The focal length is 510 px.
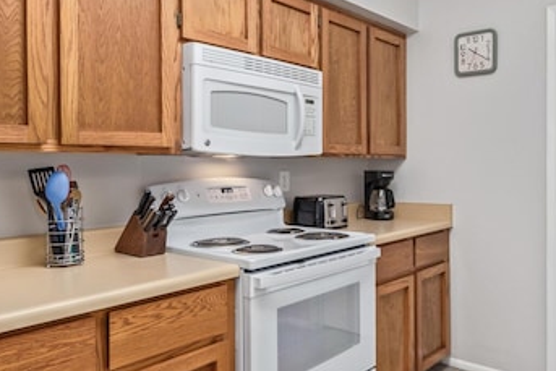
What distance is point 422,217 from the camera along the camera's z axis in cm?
310

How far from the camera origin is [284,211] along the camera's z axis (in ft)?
9.00

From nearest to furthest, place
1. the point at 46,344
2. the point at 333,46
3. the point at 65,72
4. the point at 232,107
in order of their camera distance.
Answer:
the point at 46,344 < the point at 65,72 < the point at 232,107 < the point at 333,46

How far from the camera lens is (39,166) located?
1.93m

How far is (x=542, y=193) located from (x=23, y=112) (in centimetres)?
237

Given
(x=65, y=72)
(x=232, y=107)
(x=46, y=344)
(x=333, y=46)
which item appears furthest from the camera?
(x=333, y=46)

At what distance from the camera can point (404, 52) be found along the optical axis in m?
3.12

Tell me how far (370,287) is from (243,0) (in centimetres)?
133

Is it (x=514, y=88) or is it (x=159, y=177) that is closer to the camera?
(x=159, y=177)

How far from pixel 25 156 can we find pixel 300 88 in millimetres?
1146

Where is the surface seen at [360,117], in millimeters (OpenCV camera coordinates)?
(463, -377, 2781)

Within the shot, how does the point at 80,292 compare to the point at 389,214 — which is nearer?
the point at 80,292

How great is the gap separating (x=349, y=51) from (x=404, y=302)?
1355 millimetres

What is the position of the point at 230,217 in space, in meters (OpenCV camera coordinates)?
(-0.21, 0.15, 2.41)

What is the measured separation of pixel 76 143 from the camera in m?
1.69

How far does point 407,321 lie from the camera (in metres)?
2.60

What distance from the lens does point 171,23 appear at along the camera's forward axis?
191cm

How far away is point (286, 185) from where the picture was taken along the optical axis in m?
2.76

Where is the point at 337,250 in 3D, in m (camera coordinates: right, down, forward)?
(0.25, 0.26, 2.05)

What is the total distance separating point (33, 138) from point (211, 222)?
90cm

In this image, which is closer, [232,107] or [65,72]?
[65,72]

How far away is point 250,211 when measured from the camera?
2499 millimetres

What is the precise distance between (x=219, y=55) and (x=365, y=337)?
132 cm
